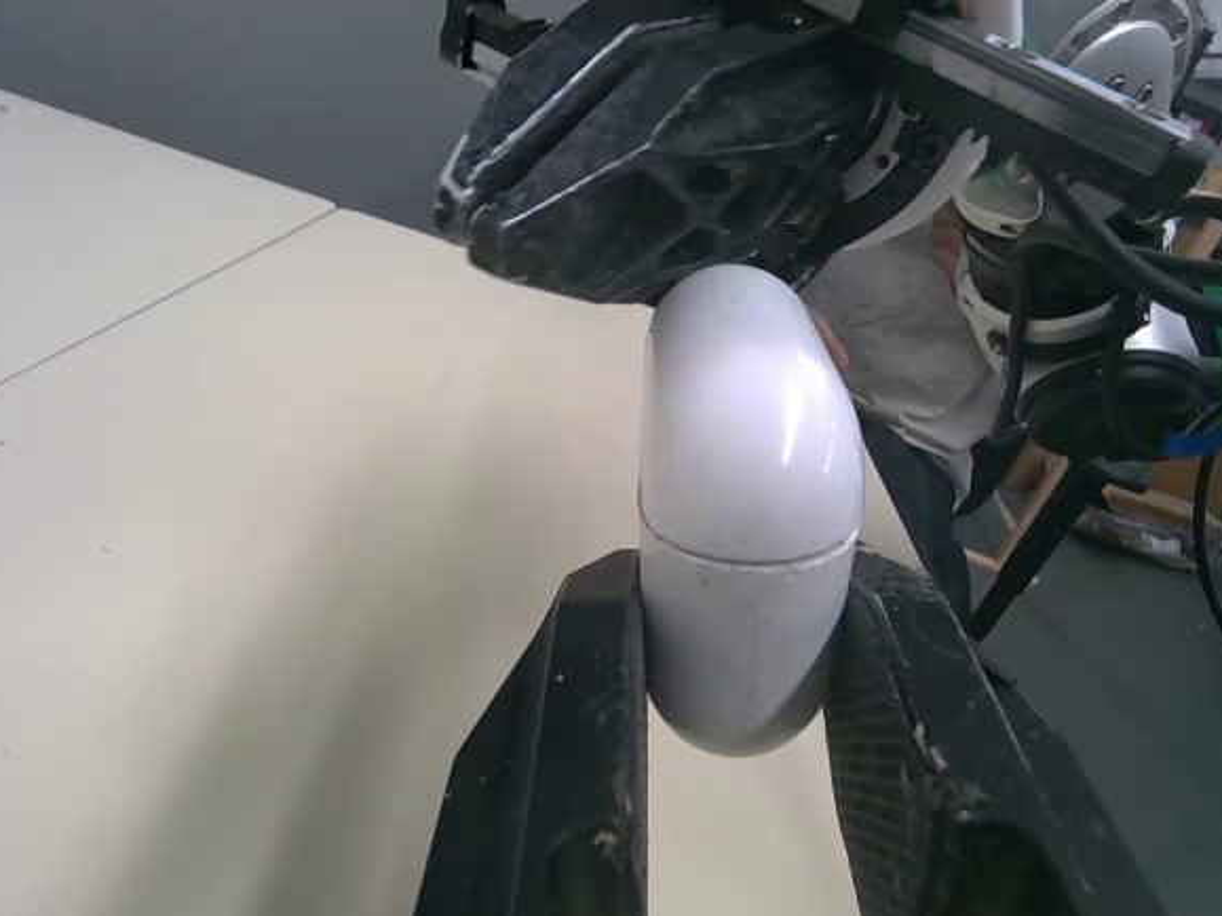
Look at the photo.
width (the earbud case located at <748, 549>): 0.021 m
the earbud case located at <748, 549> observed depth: 0.072 m
